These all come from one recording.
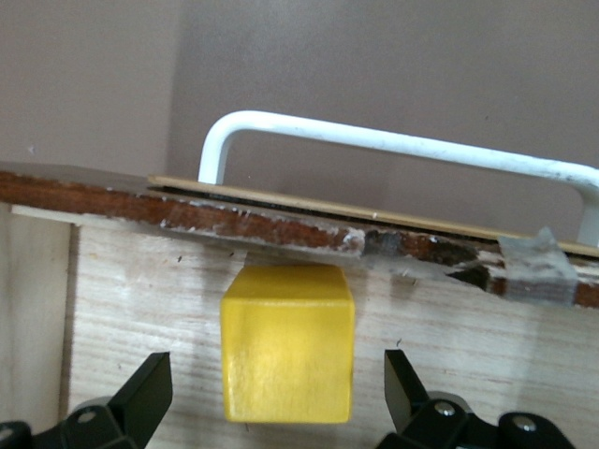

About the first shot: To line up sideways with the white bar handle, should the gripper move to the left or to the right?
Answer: Right.
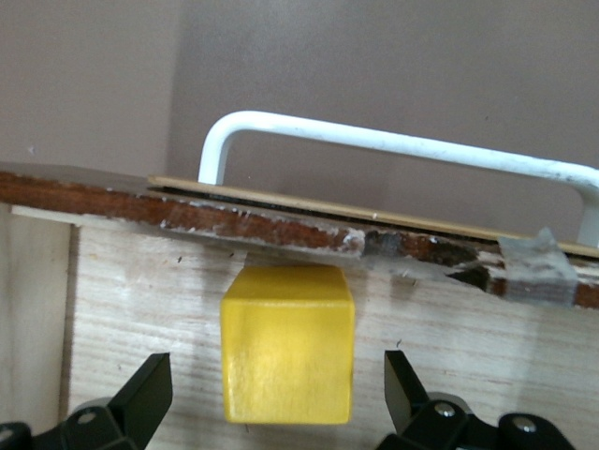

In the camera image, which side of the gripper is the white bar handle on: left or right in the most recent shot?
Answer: Right.
